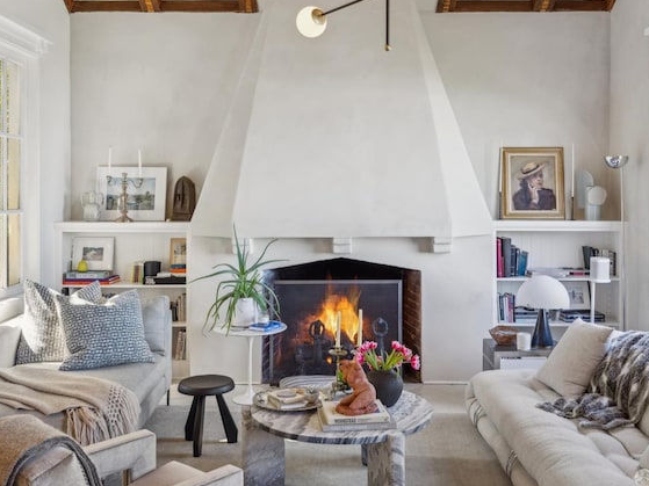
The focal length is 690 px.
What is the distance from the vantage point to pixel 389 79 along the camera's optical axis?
5114 millimetres

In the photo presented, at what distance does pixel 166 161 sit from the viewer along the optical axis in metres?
5.67

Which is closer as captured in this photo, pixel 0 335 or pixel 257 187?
pixel 0 335

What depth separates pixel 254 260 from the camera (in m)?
5.26

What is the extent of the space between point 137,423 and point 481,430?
6.09 ft

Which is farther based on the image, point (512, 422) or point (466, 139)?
point (466, 139)

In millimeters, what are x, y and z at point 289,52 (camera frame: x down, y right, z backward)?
(-1421, -259, -5147)

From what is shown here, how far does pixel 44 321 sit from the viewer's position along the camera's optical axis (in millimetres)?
4191

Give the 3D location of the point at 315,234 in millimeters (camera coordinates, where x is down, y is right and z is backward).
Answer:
(-59, -67, -5023)

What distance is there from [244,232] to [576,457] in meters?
2.94

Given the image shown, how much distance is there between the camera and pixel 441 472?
356 cm

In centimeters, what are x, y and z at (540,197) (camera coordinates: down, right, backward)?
(-37, 175, -555)

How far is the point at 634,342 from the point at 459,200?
1919mm

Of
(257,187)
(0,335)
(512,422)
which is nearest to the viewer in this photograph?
(512,422)

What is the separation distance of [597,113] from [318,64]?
234 cm

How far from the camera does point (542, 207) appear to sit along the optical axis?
5536 millimetres

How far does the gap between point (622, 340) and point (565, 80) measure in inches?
110

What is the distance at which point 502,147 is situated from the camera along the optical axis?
5.60 meters

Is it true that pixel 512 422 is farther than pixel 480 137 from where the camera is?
No

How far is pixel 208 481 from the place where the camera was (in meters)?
2.27

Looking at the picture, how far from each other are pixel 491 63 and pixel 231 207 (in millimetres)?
2449

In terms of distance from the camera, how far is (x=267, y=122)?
5.08 metres

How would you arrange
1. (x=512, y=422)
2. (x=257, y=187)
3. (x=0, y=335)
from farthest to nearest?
(x=257, y=187), (x=0, y=335), (x=512, y=422)
